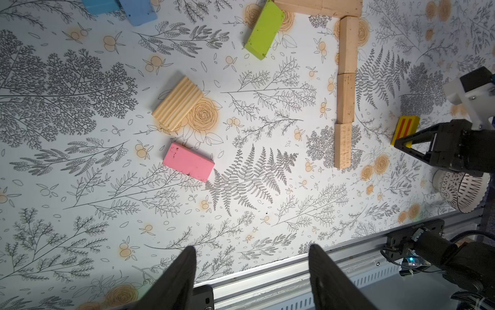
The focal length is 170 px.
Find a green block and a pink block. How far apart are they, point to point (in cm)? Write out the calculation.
Green block: at (272, 15), depth ≈ 22.7 cm
Pink block: at (181, 159), depth ≈ 22.3 cm
Gap across the image ≈ 21.2 cm
Depth gap = 22.7 − 22.3 = 0.4 cm
Total distance = √(gap across the image² + depth gap²) = √(21.2² + 0.4²) = 21.2 cm
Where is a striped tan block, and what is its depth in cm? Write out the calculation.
Pixel: (171, 112)
Opposite edges: (161, 123), (195, 85)
Size in the image = √((195 − 161)² + (123 − 85)²) = 51 px
Real size ≈ 6.0 cm
Depth = focal length × real size / size in the image = 170 × 6.0 / 51 = 20.0 cm
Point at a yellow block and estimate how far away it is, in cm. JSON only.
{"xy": [408, 123], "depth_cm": 33.7}
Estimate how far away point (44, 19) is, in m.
0.174
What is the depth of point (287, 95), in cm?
26.8
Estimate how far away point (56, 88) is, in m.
0.186
